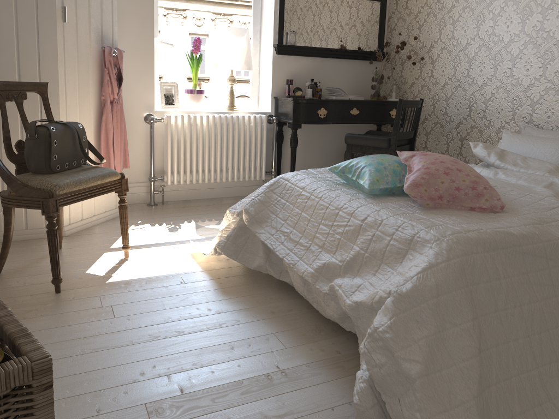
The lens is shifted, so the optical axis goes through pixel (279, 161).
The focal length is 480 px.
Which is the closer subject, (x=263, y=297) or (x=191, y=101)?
(x=263, y=297)

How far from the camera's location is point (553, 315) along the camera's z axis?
1391mm

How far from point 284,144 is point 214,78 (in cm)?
81

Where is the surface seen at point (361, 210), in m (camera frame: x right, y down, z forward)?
(0.30, 0.18, 1.73)

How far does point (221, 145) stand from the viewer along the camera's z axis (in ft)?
12.3

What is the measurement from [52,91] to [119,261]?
103cm

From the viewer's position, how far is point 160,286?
2.18m

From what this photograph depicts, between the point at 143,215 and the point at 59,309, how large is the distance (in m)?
1.39

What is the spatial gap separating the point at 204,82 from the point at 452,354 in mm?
3180

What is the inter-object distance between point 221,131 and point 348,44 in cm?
140

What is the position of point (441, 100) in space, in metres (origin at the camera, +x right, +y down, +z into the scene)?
(1.27, -0.47, 3.78)

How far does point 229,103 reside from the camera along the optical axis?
3898 millimetres

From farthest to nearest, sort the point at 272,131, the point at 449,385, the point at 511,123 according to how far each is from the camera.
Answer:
the point at 272,131 > the point at 511,123 > the point at 449,385

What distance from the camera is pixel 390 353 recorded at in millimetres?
1192

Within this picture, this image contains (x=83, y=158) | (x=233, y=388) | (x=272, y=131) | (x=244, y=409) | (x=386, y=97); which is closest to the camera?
(x=244, y=409)

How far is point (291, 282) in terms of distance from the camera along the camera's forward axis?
210cm

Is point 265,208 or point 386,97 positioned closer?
point 265,208

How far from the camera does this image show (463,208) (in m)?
1.72

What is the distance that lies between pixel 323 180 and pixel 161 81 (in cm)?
194

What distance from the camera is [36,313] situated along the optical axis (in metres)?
1.89

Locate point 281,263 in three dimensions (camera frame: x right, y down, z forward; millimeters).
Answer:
(11, 459, 2161)

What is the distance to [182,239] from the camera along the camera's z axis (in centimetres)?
283

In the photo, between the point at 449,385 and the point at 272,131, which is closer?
the point at 449,385
